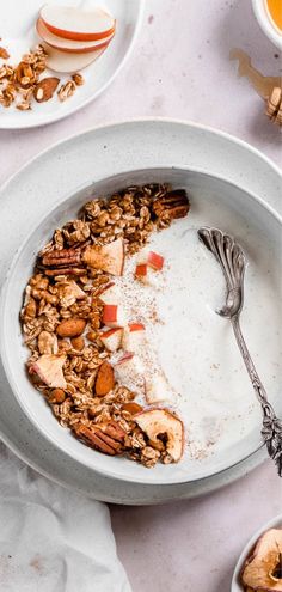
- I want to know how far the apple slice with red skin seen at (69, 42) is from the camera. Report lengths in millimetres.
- 947 mm.
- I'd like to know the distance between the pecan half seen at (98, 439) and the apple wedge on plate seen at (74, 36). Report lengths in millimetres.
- That's roughly 276 mm.
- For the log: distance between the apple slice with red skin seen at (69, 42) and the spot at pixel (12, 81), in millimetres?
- Straight line: 49 mm.
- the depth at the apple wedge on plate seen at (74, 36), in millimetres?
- I'd say 946 mm.
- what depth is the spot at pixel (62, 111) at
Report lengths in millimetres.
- It's 949 mm away.
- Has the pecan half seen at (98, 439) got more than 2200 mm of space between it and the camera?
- no
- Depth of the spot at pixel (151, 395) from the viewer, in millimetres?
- That's 930 mm.
